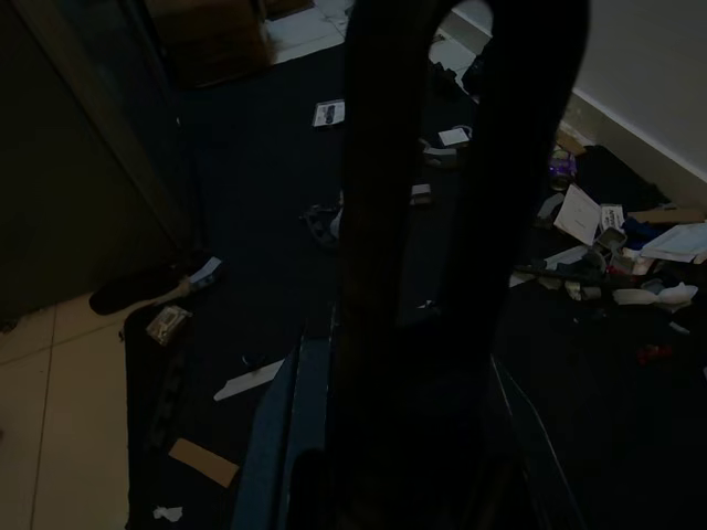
The surface at <674, 202> — depth, in cm? Just the number.
Answer: 107.8
Tell me the distance from the viewpoint to the surface at <135, 156>. Use cm. Just the number.
Answer: 91.8
How far does the surface at <77, 51> sit from the surface at <135, 156>, in cm? Just the number.
Answer: 21.3
Report the depth value at the surface at <145, 416>. Use cm. Just the number.
Answer: 91.6
What's the depth of the surface at <214, 423> in this frame, in cm? Just the number.
Answer: 88.7
Would you say the surface at <96, 349> or the surface at <74, 78> is farther from the camera?
Answer: surface at <96, 349>
